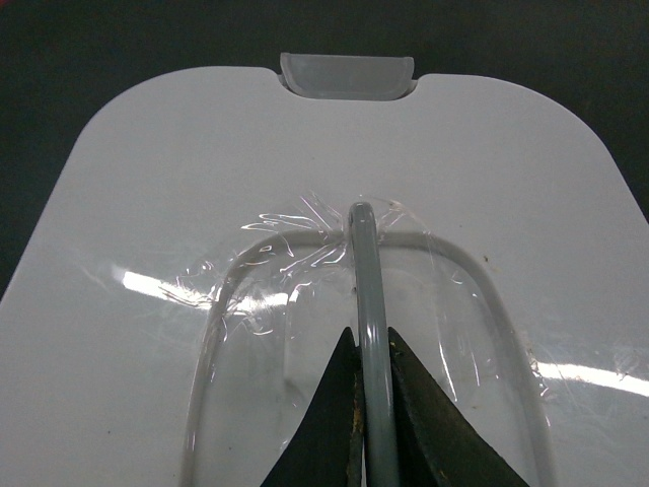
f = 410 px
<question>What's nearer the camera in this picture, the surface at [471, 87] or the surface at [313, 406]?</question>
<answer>the surface at [313, 406]</answer>
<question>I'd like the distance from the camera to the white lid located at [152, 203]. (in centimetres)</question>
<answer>15.0 centimetres</answer>
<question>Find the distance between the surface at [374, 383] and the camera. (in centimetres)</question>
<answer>7.7 centimetres</answer>
